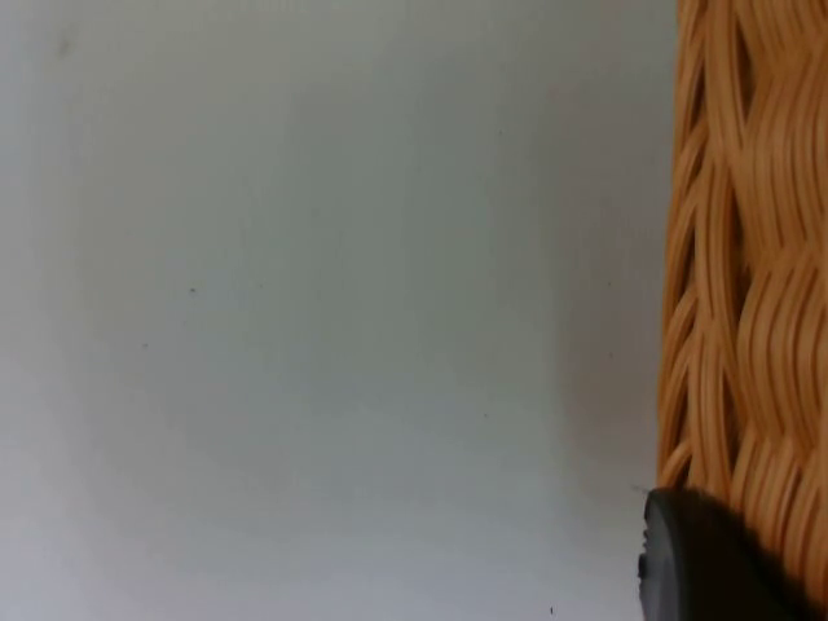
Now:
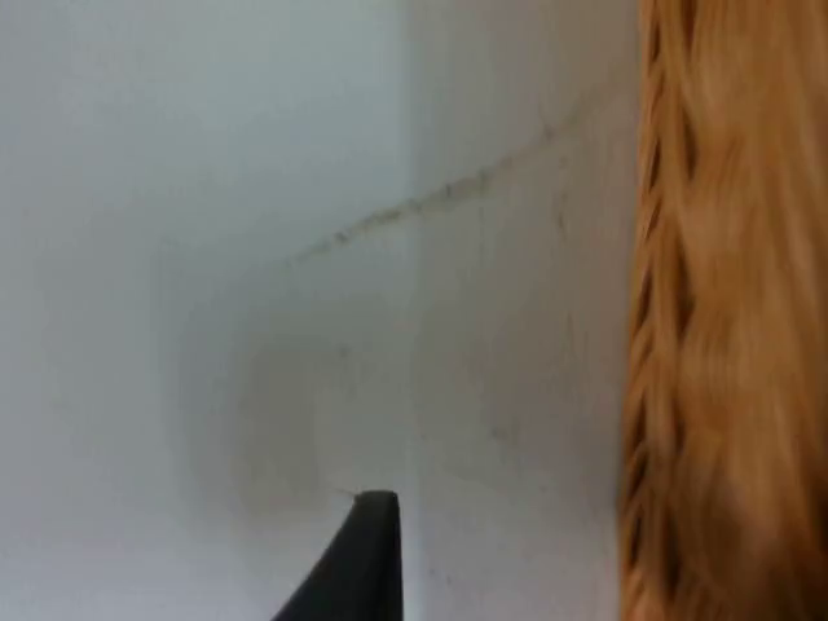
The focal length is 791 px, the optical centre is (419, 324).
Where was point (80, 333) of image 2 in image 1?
out of view
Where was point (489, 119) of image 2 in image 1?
out of view
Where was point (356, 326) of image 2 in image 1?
out of view
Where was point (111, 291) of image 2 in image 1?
out of view
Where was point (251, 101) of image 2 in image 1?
out of view
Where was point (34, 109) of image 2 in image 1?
out of view
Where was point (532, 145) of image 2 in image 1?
out of view
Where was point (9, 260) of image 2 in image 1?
out of view
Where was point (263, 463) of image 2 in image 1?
out of view
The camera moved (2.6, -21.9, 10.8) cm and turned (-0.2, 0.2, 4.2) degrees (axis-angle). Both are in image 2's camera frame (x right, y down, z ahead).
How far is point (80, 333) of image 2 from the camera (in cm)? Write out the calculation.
In image 1: out of view, so can't triangulate
Depth by eye ≈ 12.7 cm
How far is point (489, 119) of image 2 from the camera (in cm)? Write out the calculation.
In image 1: out of view, so can't triangulate
Depth by eye ≈ 15.2 cm
